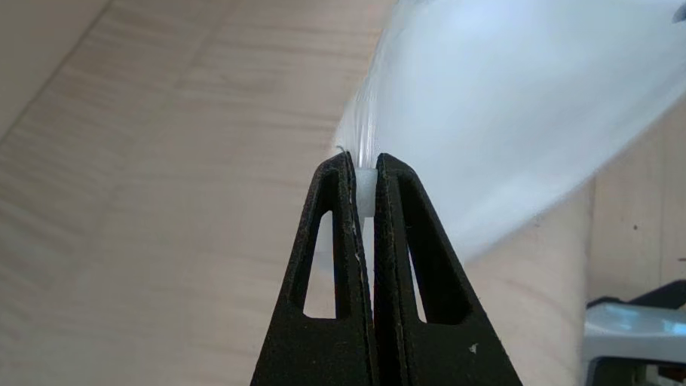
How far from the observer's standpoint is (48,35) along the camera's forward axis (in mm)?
319

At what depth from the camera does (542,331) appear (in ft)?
0.728

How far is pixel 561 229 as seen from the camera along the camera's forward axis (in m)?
0.245

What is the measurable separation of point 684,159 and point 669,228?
0.183 m

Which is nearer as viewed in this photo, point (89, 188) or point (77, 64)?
point (89, 188)

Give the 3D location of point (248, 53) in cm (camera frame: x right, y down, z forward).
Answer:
(-6.5, -9.5, 32.7)

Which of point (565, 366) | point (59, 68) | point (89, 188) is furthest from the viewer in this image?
point (59, 68)

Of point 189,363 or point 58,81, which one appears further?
point 58,81

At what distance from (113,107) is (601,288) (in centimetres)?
95.8

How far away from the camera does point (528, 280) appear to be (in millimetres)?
233

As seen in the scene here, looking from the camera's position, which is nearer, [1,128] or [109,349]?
[109,349]

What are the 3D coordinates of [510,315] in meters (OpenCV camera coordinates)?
(0.075, 0.055, 0.225)

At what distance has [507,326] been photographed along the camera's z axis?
0.223m

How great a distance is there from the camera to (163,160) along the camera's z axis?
0.947ft

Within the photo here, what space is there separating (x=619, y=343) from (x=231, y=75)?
2.160ft

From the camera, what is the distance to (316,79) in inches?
12.21

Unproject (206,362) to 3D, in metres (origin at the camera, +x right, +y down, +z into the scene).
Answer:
(-0.064, 0.079, 0.225)

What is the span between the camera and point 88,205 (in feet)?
0.908

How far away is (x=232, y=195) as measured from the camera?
0.272 m

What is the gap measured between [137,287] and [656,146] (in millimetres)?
1185

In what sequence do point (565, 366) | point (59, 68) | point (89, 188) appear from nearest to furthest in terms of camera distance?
point (565, 366) → point (89, 188) → point (59, 68)

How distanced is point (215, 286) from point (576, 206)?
0.617ft

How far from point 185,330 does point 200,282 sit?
0.082 ft
